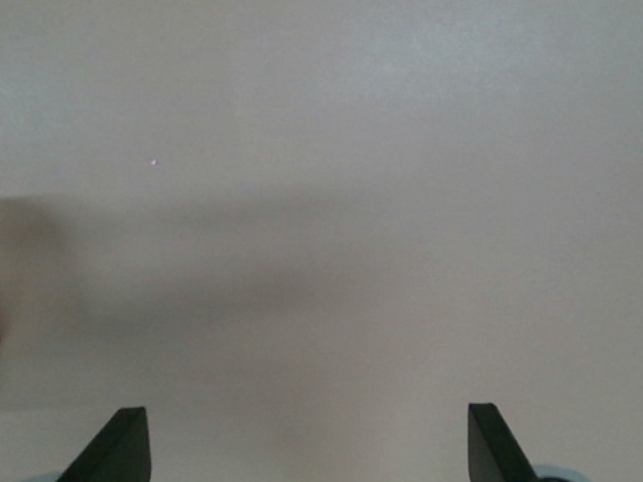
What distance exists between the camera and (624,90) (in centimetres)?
55.1

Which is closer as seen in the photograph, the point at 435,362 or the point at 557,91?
the point at 557,91

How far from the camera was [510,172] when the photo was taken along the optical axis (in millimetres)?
579

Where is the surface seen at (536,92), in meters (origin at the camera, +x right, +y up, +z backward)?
(0.228, 0.157, -0.557)

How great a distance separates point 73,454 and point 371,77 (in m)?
0.583

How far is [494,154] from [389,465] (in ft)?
1.303

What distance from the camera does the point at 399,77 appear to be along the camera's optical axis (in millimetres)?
562

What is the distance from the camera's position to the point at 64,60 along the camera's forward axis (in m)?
0.580

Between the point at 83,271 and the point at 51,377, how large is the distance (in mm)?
144

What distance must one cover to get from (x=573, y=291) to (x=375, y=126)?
0.294 meters

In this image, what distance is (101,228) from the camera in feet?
2.041

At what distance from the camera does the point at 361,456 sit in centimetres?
67.1

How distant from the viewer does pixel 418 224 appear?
1.964ft

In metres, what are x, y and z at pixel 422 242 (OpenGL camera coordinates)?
(0.114, -0.001, -0.603)

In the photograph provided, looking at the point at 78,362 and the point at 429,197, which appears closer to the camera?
the point at 429,197

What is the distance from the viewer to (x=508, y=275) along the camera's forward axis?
60.6cm

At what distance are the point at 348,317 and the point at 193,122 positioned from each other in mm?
279

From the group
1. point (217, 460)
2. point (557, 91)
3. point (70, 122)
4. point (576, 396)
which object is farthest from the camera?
point (217, 460)

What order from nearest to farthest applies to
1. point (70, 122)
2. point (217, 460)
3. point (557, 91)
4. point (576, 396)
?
1. point (557, 91)
2. point (70, 122)
3. point (576, 396)
4. point (217, 460)

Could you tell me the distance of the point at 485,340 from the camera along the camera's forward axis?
62.6 centimetres

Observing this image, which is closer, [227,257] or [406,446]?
[227,257]

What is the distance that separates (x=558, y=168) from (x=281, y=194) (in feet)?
0.997

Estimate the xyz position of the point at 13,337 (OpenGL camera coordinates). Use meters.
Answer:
(-0.367, -0.114, -0.661)
